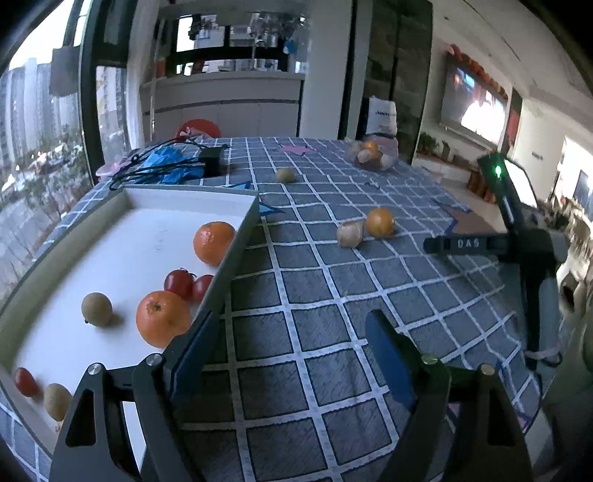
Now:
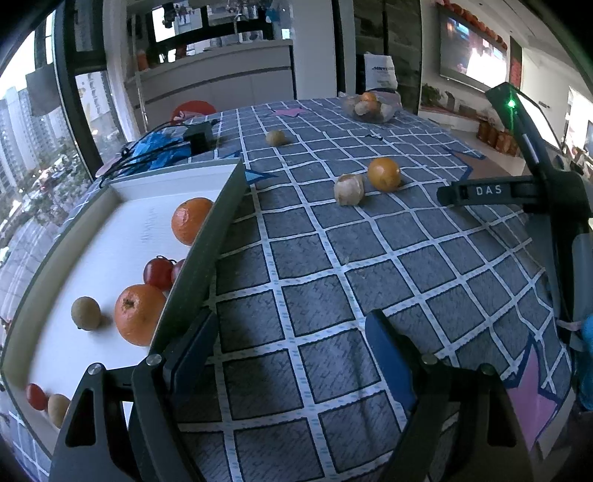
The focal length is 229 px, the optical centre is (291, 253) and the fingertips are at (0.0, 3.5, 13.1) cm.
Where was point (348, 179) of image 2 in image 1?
[351, 225]
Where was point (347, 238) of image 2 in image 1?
[345, 275]
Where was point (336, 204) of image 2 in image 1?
[337, 245]
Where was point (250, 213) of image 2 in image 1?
[262, 243]
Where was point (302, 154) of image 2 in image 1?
[308, 195]
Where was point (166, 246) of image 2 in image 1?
[180, 260]
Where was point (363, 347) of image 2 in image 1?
[357, 363]
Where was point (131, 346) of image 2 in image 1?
[149, 348]
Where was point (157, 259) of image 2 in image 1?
[179, 270]
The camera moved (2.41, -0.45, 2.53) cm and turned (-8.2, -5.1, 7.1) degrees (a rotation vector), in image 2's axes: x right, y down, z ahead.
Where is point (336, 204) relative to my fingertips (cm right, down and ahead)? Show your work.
Same point in image 1: (337, 245)
Lens distortion: small
Without the rotation = (337, 245) rotated by (8.2, 5.1, -7.1) degrees = (356, 204)
Parallax in x = 356 − 336 = 20 px
Pixels from centre = 356 − 291 = 65 px
Depth = (focal length × move right − pixels from centre × move ahead) / parallax = (229 × 2.41 − 65 × 2.53) / 20 = (551.89 − 164.45) / 20 = 387.44 / 20 = 19.4 cm
Right of the camera ≈ 4.0 cm
Down from the camera ≈ -4.3 cm
Offset = (right, down, depth) − fingertips = (4.0, -4.3, 19.4) − (0.0, 3.5, 13.1) = (4.0, -7.8, 6.3) cm
Between the fingers? no
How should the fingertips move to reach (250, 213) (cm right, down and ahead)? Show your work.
Same point in image 1: (262, 243)
Lens distortion: small
Without the rotation = (262, 243) rotated by (8.2, 5.1, -7.1) degrees = (279, 212)
Parallax in x = 279 − 250 = 29 px
Pixels from centre = 279 − 291 = -12 px
Depth = (focal length × move right − pixels from centre × move ahead) / parallax = (229 × 2.41 − (-12) × 2.53) / 29 = (551.89 − (-30.36)) / 29 = 582.25 / 29 = 20.1 cm
Right of the camera = (x − centre x) × depth / focal length = (250 − 291) × 20.1 / 229 = -3.6 cm
Down from the camera = (y − centre y) × depth / focal length = (213 − 253) × 20.1 / 229 = -3.5 cm
Offset = (right, down, depth) − fingertips = (-3.6, -3.5, 20.1) − (0.0, 3.5, 13.1) = (-3.6, -7.0, 7.0) cm
Between the fingers? no
